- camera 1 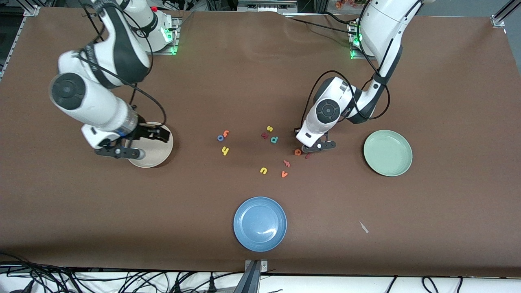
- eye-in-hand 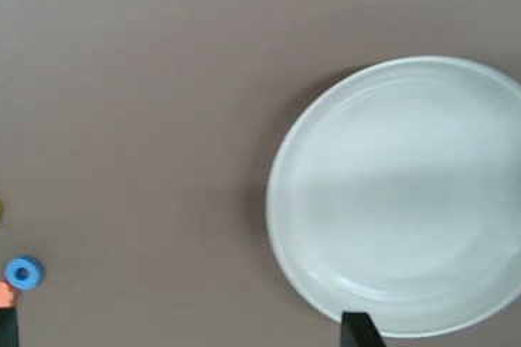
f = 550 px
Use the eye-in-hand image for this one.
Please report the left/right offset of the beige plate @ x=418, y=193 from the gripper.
0.152 m to the right, approximately.
